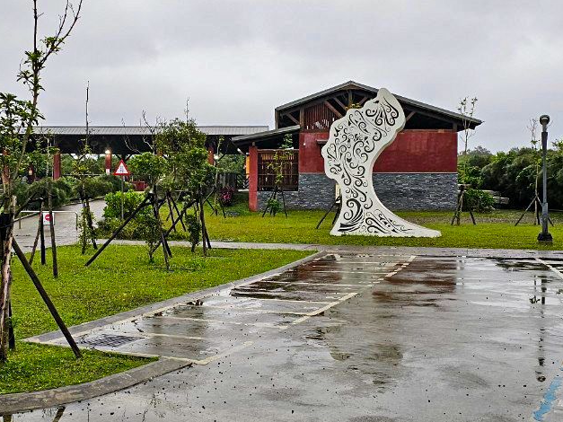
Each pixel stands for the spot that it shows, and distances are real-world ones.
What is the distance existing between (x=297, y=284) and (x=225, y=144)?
41.9m

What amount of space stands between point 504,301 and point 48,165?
302 inches

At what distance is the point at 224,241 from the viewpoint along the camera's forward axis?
22171mm

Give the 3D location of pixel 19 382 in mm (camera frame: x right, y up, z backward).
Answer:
(-2347, -1534, -5943)

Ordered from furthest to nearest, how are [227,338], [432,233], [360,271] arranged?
1. [432,233]
2. [360,271]
3. [227,338]

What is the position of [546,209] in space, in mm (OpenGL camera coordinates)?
(7874, 30, -21712)

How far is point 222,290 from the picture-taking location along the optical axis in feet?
39.9

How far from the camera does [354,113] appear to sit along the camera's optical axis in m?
23.2

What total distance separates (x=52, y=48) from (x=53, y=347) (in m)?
3.21

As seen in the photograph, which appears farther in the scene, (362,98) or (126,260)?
(362,98)

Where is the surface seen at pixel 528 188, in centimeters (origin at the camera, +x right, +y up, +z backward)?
(1503, 139, -4437)

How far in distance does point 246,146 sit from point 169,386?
123ft

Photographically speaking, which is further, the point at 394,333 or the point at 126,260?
the point at 126,260

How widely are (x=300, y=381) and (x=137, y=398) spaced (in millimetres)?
1546

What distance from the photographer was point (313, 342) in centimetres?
812

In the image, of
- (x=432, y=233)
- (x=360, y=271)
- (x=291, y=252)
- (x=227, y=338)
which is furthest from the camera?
(x=432, y=233)

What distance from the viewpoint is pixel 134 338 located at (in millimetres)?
8123

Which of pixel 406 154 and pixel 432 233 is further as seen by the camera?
pixel 406 154

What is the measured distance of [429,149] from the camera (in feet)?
126

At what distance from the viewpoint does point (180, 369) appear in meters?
6.75

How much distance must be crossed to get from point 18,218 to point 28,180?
81.6ft

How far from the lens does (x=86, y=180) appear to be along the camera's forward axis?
19219 mm

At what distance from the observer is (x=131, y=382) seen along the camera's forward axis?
6.20 metres
